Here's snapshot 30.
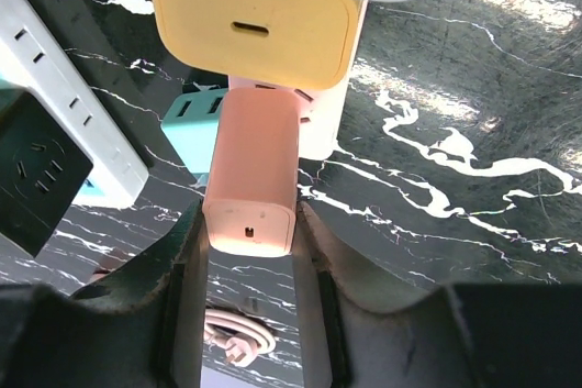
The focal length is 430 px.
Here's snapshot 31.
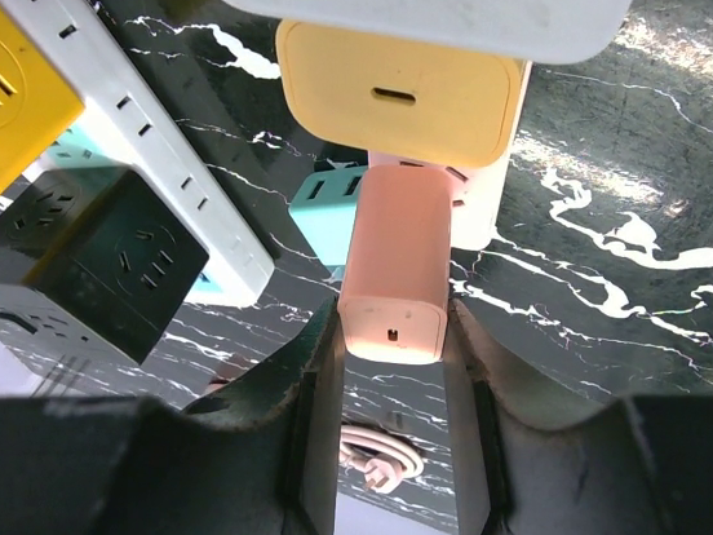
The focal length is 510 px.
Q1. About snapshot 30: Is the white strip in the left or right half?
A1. left

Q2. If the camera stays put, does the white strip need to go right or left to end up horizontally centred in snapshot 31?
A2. right

